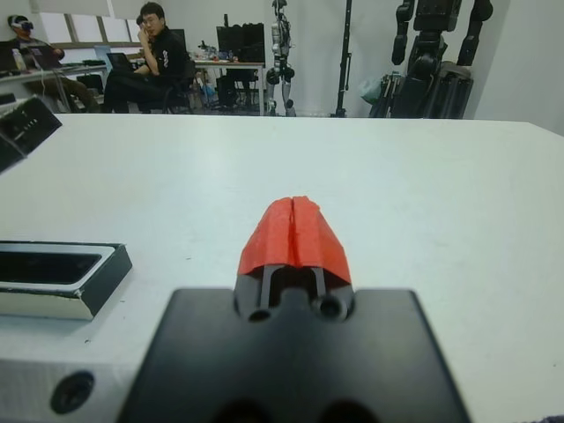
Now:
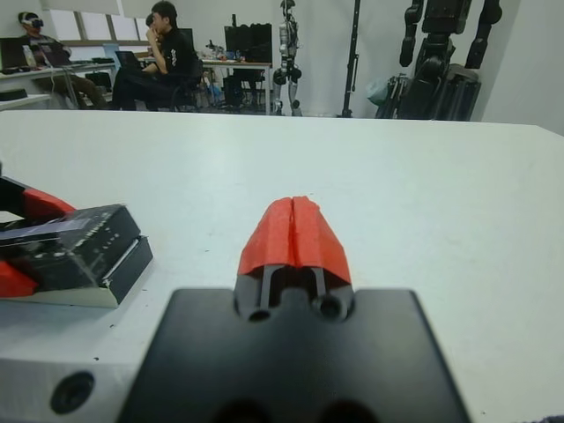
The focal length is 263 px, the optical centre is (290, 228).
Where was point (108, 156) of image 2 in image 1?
[94, 159]
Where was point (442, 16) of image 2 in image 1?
[433, 13]
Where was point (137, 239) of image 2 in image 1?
[113, 247]
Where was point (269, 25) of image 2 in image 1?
[261, 25]
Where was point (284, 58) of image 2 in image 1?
[276, 58]
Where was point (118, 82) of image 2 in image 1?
[110, 84]
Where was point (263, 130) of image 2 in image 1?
[254, 131]
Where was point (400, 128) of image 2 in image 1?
[394, 127]
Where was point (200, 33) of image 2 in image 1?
[192, 33]
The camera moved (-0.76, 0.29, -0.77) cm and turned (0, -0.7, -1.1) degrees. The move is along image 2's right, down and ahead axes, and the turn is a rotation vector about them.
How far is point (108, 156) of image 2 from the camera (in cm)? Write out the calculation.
In image 1: (94, 159)
Lens distortion: small
Corrected for the turn = (94, 159) rotated by (0, 0.7, 1.1) degrees = (100, 156)
Shift in x = 100 - 108 = -8 px, too small to triangulate
Depth by eye: about 38.3 cm
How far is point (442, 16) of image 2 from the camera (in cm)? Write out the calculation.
In image 1: (433, 13)
Lens distortion: small
Corrected for the turn = (433, 13) rotated by (0, 0.7, 1.1) degrees = (441, 14)
Shift in y = 14 - 16 = -2 px, too small to triangulate
Depth by eye: about 122.2 cm
